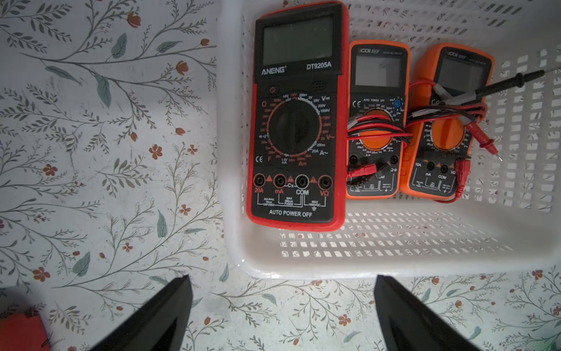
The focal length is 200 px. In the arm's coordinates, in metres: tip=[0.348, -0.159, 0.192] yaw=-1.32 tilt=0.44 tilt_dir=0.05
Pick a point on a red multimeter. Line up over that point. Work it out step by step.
Red multimeter: pixel (299, 115)
Where the gripper would land: (267, 209)
Error right in the image ~ 0.023 m
Error up in the image ~ 0.095 m
Image right, in the arm's axes = (cos(yaw), sin(yaw)) = (cos(-1.32), sin(-1.32)) = (0.248, -0.969)
Image up, in the arm's axes = (-sin(yaw), cos(yaw)) = (0.969, 0.248)
Move = error right * image right + error up * image up = 0.023 * (0.248, -0.969) + 0.095 * (0.969, 0.248) = (0.098, 0.001) m
Goal = tip + move = (0.348, -0.159) + (0.098, 0.001) = (0.446, -0.158) m
Distance to move = sqrt(0.098**2 + 0.001**2) = 0.098 m
Lined up already (within 0.02 m)? 0.098 >= 0.02, so no
